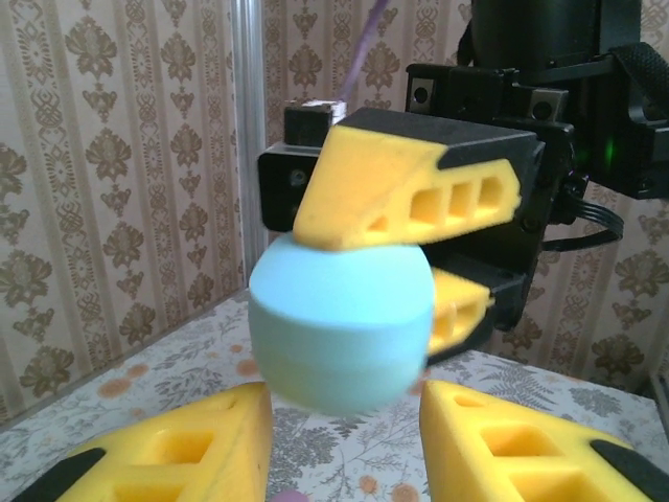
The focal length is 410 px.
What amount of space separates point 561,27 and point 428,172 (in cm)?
13.5

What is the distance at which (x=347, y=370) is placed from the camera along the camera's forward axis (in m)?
0.07

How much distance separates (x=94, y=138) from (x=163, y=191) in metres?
0.14

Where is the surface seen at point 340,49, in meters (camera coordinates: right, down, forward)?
(0.004, -0.339, 0.681)

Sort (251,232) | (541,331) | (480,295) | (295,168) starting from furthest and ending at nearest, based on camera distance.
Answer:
(251,232) → (541,331) → (295,168) → (480,295)

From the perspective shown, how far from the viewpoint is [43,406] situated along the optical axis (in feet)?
1.71

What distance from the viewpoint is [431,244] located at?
0.17 m

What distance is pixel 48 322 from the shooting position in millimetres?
538

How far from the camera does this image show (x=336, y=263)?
88mm

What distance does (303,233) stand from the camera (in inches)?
3.82

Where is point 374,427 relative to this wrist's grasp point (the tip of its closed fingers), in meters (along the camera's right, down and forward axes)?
(0.043, 0.182, 0.406)

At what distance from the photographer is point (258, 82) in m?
0.76

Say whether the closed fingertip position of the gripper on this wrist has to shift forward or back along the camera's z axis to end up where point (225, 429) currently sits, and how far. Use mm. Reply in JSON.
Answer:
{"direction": "back", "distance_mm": 24}

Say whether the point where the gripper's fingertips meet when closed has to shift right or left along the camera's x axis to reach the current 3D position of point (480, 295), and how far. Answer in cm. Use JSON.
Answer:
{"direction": "right", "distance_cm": 4.4}

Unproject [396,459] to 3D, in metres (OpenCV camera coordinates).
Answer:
(0.066, 0.234, 0.455)

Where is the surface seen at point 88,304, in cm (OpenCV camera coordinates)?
(-36.1, 7.7, 58.4)

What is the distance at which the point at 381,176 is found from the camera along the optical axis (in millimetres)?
95

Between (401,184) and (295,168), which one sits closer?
(401,184)

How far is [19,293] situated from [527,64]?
59.3 cm

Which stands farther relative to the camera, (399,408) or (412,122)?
(399,408)

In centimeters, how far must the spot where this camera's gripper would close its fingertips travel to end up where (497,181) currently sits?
7.1

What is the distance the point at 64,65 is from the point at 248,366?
0.46 m

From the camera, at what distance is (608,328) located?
614 mm

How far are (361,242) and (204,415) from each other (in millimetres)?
48

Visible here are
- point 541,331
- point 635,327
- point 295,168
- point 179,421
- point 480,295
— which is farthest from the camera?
point 541,331

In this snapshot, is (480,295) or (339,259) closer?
(339,259)
